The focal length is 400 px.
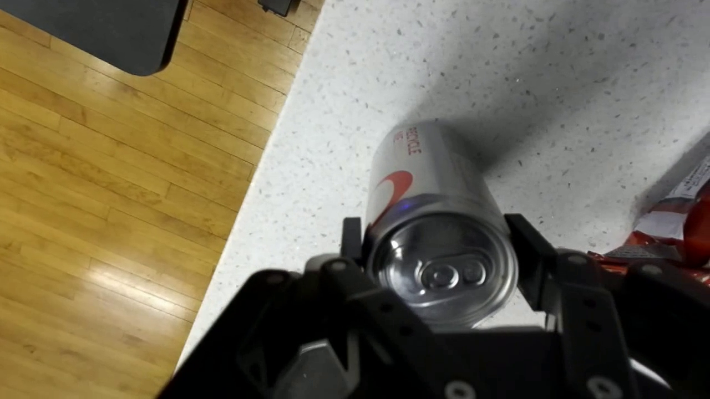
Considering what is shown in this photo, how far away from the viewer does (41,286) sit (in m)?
1.487

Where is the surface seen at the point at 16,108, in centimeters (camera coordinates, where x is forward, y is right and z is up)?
(117.9, -99.5, 25.2)

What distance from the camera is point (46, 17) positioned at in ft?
0.940

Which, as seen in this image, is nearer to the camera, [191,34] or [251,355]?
[251,355]

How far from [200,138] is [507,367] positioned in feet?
4.012

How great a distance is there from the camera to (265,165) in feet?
0.806

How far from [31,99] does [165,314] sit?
83.0 cm

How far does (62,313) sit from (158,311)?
15.20 inches

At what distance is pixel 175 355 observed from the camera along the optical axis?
1.603 meters

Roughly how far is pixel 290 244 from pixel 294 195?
0.037 m

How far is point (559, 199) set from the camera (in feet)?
0.795

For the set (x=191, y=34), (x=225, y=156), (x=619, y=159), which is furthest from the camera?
(x=225, y=156)

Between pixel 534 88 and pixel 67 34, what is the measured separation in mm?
317

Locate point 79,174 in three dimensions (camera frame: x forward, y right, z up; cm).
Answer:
(126.4, -87.1, 6.3)

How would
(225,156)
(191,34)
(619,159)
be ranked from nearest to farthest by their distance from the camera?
(619,159) < (191,34) < (225,156)

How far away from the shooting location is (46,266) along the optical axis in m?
1.443

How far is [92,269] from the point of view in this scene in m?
1.436

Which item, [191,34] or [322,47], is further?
[191,34]

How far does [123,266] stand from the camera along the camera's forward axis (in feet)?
4.664

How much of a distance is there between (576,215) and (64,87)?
1.353 m

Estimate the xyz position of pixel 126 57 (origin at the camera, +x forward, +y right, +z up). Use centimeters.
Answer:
(29.8, -17.1, 10.1)

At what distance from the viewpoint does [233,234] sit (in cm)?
26.9

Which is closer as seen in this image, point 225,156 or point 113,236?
point 225,156
